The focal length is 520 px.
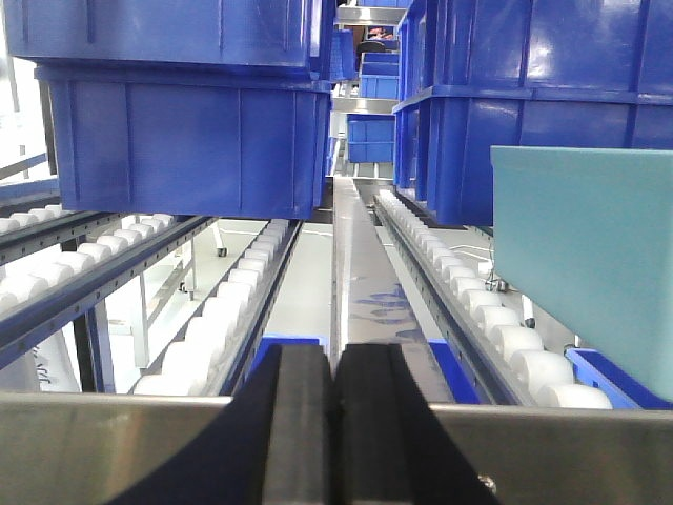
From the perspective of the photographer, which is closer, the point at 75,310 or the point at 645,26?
the point at 75,310

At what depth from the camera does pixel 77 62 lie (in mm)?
580

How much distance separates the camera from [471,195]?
656 mm

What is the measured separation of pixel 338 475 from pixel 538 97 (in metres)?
0.631

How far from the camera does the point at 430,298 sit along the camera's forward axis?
1.656 feet

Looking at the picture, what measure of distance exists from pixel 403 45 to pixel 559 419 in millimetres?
1061

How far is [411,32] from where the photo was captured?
1057 mm

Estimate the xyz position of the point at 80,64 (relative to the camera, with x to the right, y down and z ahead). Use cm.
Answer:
(-27.2, -18.6, 58.7)

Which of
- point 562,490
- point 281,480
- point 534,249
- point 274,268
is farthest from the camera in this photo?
point 274,268

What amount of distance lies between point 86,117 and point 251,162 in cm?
19.9

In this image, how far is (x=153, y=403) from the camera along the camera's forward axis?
183mm

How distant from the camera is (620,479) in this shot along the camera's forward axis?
0.576 feet

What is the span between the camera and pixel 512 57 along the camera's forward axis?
627 mm

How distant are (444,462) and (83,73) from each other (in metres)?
0.645

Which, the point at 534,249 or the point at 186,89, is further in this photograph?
the point at 186,89

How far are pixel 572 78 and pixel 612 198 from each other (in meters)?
0.416

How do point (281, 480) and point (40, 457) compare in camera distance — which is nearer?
point (281, 480)

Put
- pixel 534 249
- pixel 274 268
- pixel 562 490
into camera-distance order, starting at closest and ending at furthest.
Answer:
1. pixel 562 490
2. pixel 534 249
3. pixel 274 268

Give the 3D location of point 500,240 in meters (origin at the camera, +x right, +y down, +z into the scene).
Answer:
(0.146, 0.008, 0.433)

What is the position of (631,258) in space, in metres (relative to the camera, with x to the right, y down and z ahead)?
(0.151, 0.014, 0.257)

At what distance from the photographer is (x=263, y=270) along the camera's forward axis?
1.572 ft

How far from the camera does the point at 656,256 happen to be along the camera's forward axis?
235mm

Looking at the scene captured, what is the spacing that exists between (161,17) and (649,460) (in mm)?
544
